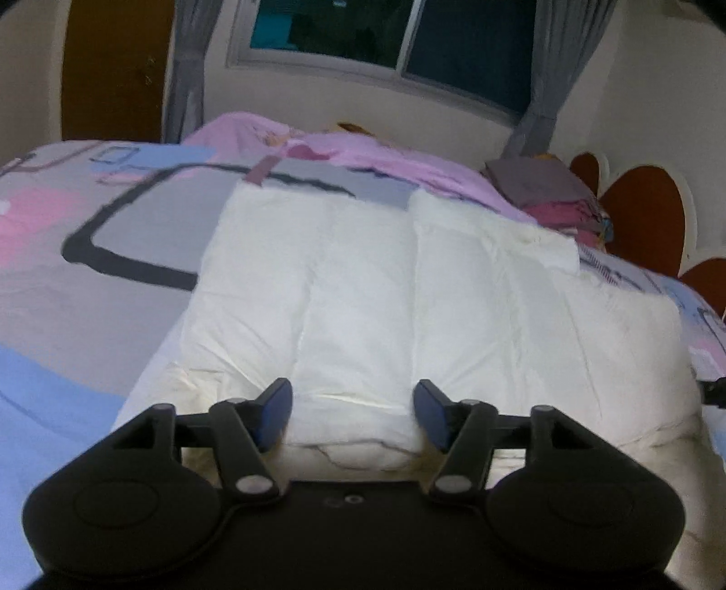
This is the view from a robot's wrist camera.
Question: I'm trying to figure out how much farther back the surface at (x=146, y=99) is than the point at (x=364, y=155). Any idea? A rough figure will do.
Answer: around 64 centimetres

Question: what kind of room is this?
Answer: a bedroom

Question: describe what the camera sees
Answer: A black gripper with dark blue fingertips is in front of a white quilted item spread on a patterned bed, with a pink cloth, folded fabrics, a curtained window and a brown door behind.

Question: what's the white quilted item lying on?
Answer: It is lying on a bed with a patterned cover.

